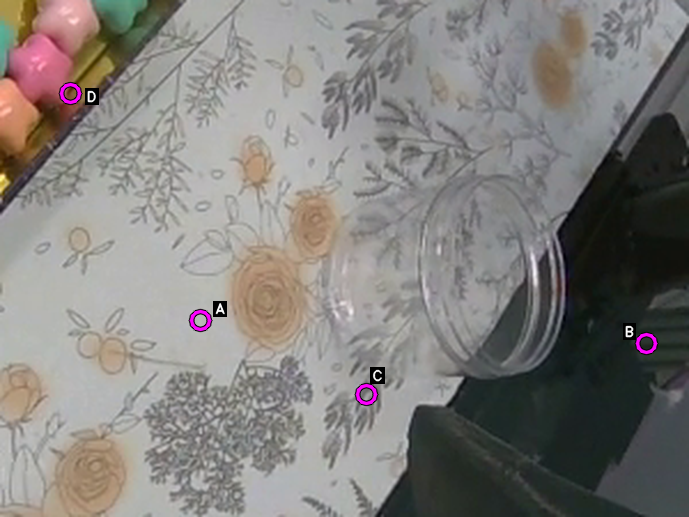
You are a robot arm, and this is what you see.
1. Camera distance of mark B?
58.3 centimeters
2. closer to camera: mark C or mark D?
Mark D
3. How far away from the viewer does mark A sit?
33.8 centimeters
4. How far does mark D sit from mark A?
9.7 centimeters
